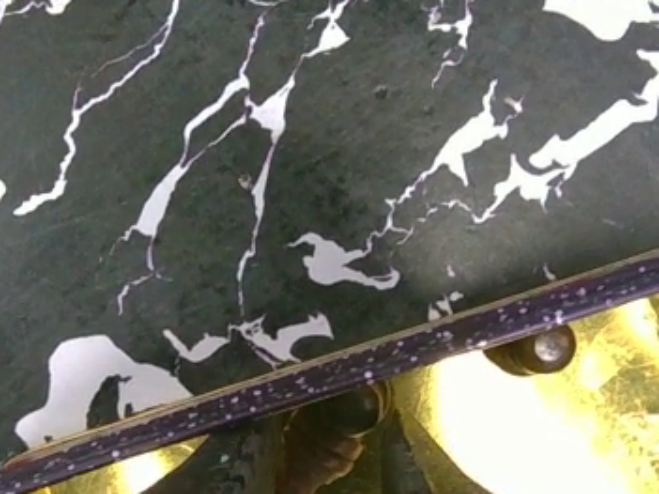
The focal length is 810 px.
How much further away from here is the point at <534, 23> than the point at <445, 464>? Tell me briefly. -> Relative to the point at <445, 464>, the point at <534, 23> is further back by 2.7 in.
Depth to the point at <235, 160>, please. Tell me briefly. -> The point at <235, 160> is at a depth of 6.9 in.
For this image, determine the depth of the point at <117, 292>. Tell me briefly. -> Seen from the camera, the point at <117, 292> lies at a depth of 6.9 in.
